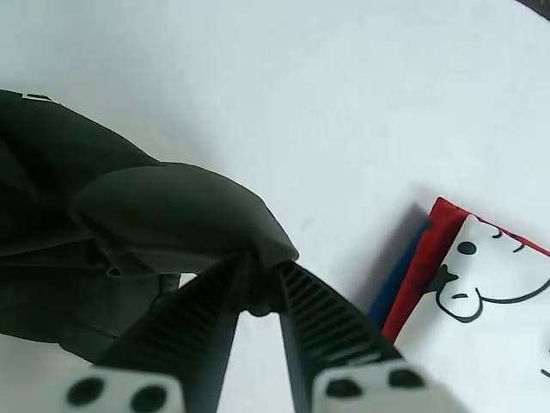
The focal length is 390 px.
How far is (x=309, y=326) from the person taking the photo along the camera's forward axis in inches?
3.89

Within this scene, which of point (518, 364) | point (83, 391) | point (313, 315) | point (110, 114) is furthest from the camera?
point (110, 114)

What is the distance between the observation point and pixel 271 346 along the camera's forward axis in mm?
280

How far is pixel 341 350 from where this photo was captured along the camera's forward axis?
0.294 feet

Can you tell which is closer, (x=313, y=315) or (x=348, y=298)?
(x=313, y=315)

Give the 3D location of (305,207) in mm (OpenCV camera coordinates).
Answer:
(16, 1, 289)

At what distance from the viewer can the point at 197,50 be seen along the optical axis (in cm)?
28.9

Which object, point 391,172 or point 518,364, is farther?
point 391,172

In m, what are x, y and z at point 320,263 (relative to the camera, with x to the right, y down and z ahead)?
(0.027, 0.042, 0.287)

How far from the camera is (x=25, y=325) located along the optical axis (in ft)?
0.780

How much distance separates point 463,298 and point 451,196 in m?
0.097

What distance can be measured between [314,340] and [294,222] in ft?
0.640

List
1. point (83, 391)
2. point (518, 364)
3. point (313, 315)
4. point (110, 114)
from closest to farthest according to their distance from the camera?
1. point (83, 391)
2. point (313, 315)
3. point (518, 364)
4. point (110, 114)

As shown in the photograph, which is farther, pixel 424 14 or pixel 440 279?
pixel 424 14

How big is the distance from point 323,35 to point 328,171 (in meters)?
0.106

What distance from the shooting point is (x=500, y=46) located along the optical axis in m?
0.315

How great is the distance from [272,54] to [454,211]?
0.574 feet

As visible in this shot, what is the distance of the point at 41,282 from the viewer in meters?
0.240

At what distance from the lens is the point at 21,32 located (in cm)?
27.7

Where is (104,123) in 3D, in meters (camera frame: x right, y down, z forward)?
(-0.128, -0.060, 0.279)

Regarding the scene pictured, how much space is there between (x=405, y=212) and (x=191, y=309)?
0.750 ft

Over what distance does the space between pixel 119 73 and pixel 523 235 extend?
330mm

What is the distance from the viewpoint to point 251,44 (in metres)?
0.294
